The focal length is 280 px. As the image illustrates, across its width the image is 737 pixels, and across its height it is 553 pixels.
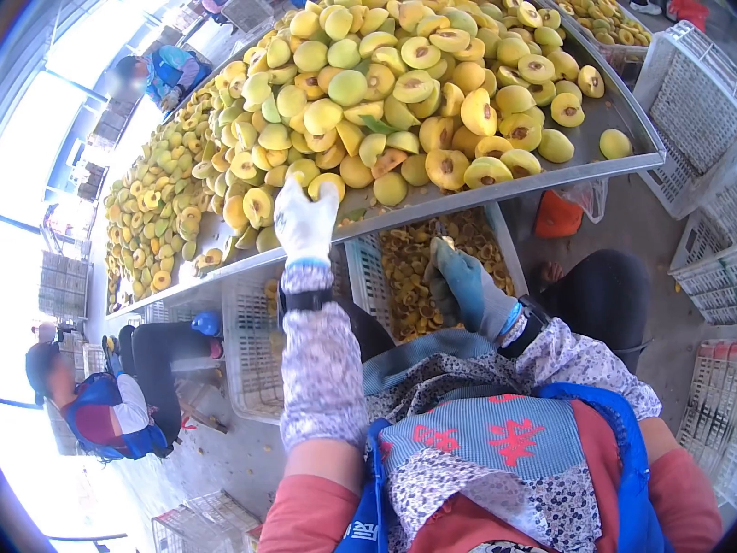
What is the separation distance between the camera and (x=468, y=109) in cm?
33.4

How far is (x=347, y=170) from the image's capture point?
470 mm

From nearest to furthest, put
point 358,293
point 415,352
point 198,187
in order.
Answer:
point 415,352
point 358,293
point 198,187

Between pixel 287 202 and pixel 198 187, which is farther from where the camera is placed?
pixel 198 187

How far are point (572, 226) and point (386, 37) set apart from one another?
561 millimetres

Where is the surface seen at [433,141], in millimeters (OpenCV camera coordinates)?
(98, -208, 396)

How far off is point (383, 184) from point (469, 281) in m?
0.23

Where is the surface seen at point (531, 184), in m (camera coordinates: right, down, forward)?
(0.219, -0.123, 0.322)

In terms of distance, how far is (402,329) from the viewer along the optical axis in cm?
66.4

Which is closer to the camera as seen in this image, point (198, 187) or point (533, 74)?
point (533, 74)

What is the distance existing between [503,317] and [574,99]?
0.38 metres

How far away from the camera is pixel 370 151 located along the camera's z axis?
41.3cm

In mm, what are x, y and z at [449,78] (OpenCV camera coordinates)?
(130, -330, 374)

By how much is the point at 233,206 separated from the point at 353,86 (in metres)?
0.33

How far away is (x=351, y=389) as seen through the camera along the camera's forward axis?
1.065 ft

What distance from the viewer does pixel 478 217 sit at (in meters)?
0.62

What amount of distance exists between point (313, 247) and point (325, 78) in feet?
0.96

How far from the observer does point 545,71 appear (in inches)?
11.94

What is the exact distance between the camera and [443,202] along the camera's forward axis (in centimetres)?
37.3

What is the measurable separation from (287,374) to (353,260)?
0.35 meters

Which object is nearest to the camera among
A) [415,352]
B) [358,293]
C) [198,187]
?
[415,352]

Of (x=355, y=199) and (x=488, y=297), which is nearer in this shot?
(x=488, y=297)

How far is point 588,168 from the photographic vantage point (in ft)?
0.92
